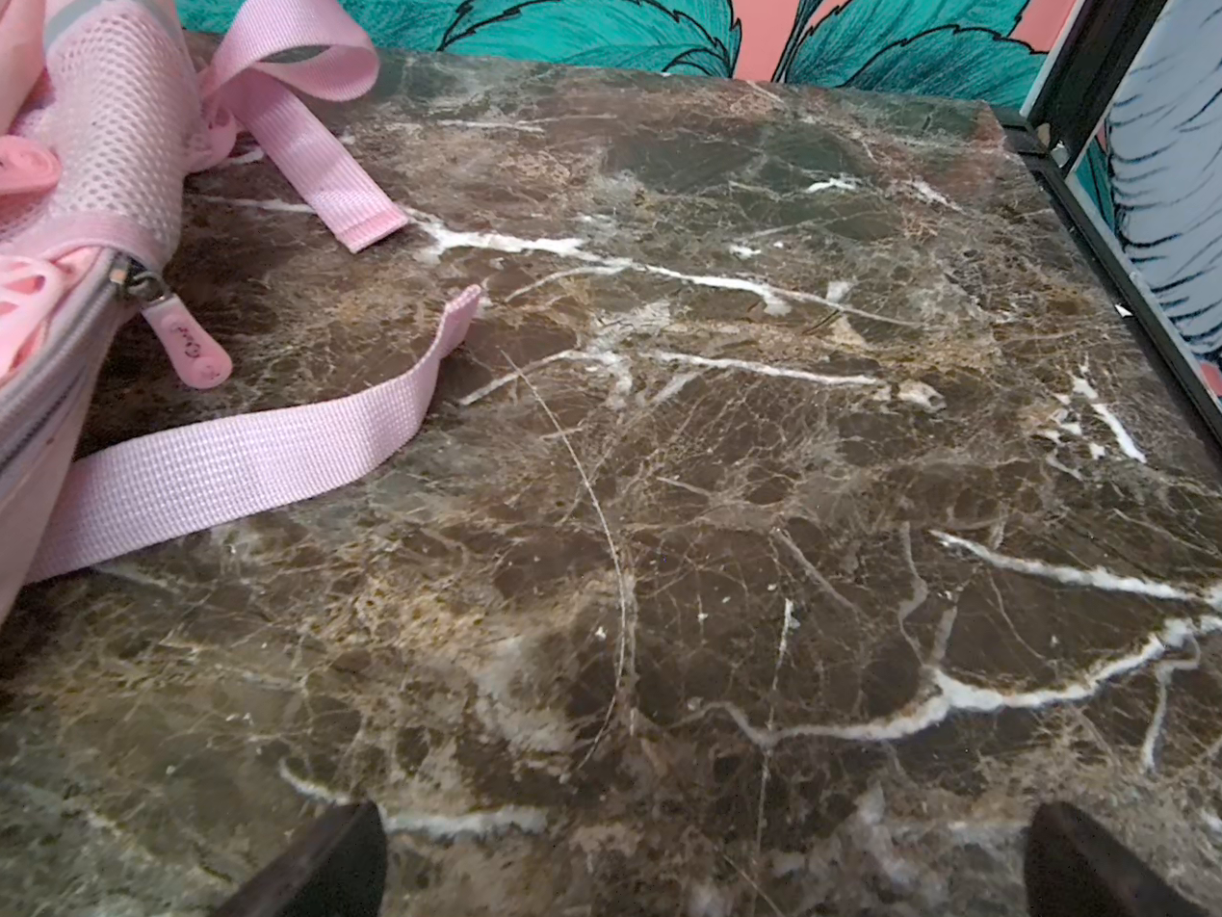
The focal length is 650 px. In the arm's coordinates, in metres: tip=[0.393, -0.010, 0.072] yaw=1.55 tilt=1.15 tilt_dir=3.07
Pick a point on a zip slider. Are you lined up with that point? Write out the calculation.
Zip slider: at (202, 364)
Going straight down, the gripper lands at: (662, 902)
Offset right in the picture ≈ -0.143 m
Offset up in the picture ≈ 0.126 m
Picture right, in the arm's axes = (cos(yaw), sin(yaw)) = (cos(1.55), sin(1.55)) = (0.021, 1.000)
Picture up, in the arm's axes = (-sin(yaw), cos(yaw)) = (-1.000, 0.021)
Move = offset right * picture right + offset up * picture up = -0.143 * (0.021, 1.000) + 0.126 * (-1.000, 0.021) = (-0.129, -0.140) m
Goal = tip + move = (0.393, -0.010) + (-0.129, -0.140) = (0.264, -0.150) m
Length of the move = sqrt((-0.129)^2 + (-0.140)^2) = 0.190 m
Lined up (within 0.02 m)? 0.190 >= 0.02, so no
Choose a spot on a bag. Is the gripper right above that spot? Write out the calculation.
Bag: at (4, 116)
Going straight down, the gripper lands at: (662, 902)
Offset right in the picture ≈ -0.202 m
Offset up in the picture ≈ 0.176 m
Picture right, in the arm's axes = (cos(yaw), sin(yaw)) = (cos(1.55), sin(1.55)) = (0.021, 1.000)
Picture up, in the arm's axes = (-sin(yaw), cos(yaw)) = (-1.000, 0.021)
Move = offset right * picture right + offset up * picture up = -0.202 * (0.021, 1.000) + 0.176 * (-1.000, 0.021) = (-0.180, -0.198) m
Goal = tip + move = (0.393, -0.010) + (-0.180, -0.198) = (0.213, -0.208) m
Length of the move = sqrt((-0.180)^2 + (-0.198)^2) = 0.268 m
Lined up (within 0.02 m)? 0.268 >= 0.02, so no
